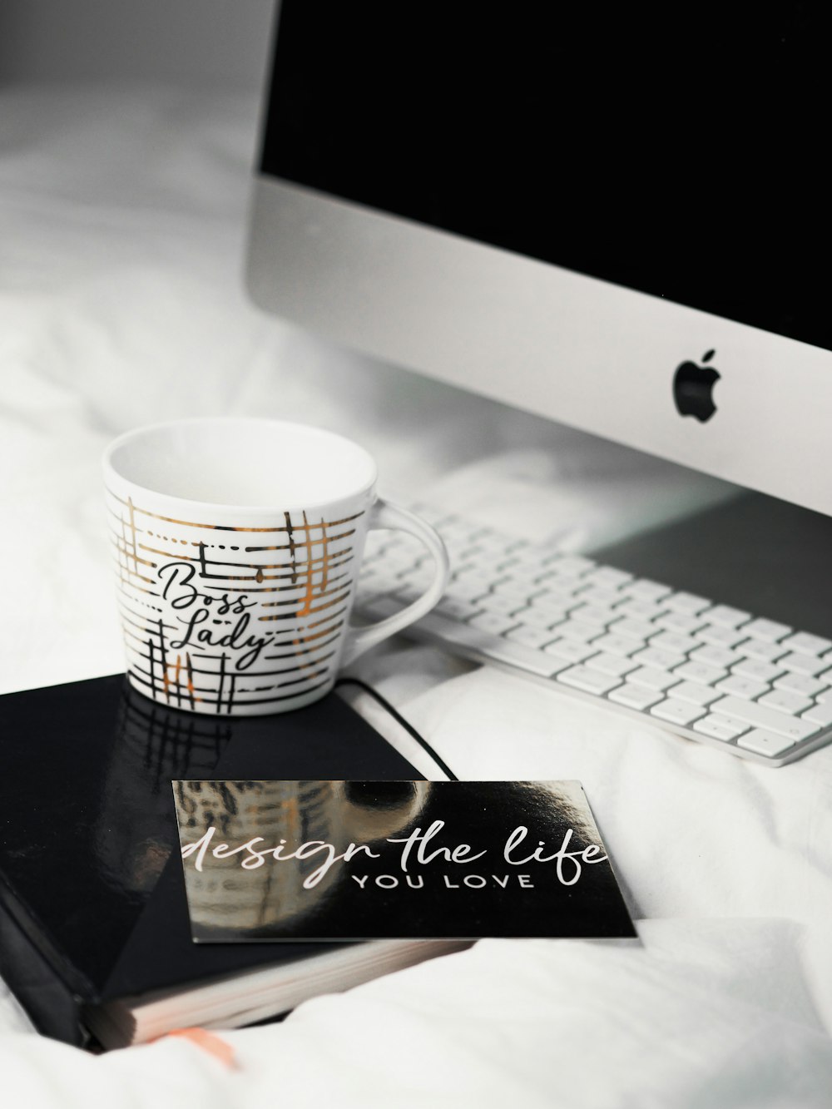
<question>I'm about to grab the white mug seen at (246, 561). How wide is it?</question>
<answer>0.103 metres.</answer>
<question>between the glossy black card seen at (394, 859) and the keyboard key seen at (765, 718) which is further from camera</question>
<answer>The keyboard key.</answer>
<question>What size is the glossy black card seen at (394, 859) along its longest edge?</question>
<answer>0.131 metres.</answer>
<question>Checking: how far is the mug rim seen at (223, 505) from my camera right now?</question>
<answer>0.632 metres.</answer>
